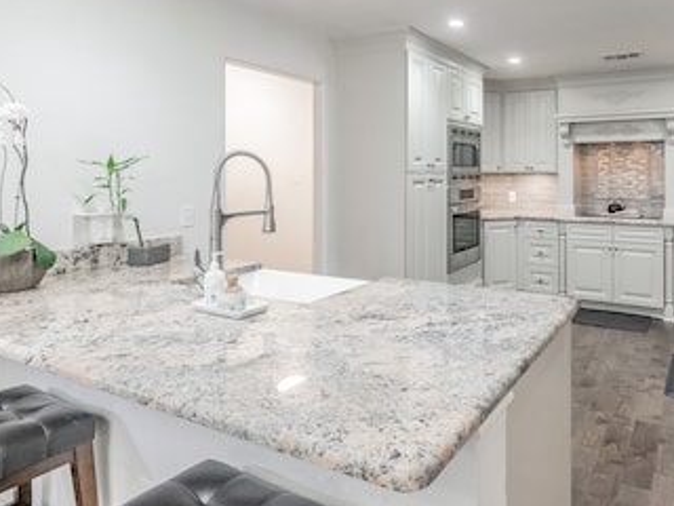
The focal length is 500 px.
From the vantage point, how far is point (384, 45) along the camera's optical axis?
11.9 feet

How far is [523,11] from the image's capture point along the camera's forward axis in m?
2.96

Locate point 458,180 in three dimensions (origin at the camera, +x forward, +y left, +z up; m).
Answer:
(4.35, -1.10, 0.65)

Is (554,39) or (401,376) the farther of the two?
(554,39)

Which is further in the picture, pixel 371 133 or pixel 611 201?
pixel 611 201

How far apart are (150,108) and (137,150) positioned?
233 mm

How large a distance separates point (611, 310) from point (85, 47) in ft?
15.3

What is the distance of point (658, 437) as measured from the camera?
2.41 metres

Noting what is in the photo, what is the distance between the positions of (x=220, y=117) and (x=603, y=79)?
372 cm

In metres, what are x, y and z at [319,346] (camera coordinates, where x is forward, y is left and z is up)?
(1.31, 0.02, -0.22)

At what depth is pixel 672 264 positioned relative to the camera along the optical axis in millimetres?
4167

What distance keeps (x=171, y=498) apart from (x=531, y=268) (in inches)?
178

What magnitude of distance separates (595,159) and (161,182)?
4.27 m

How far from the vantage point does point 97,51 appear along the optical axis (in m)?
2.64

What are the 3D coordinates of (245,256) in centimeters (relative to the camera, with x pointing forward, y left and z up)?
(493, 74, 1)

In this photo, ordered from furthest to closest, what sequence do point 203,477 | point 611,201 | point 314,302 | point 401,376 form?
point 611,201 → point 314,302 → point 203,477 → point 401,376

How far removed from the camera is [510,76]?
5.00 m

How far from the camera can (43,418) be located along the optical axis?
66.6 inches

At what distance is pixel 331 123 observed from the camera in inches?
156

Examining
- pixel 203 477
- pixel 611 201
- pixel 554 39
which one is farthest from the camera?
pixel 611 201

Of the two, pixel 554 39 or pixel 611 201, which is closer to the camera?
pixel 554 39

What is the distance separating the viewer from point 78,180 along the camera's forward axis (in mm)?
2647

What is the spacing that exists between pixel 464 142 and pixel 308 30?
1.67 metres
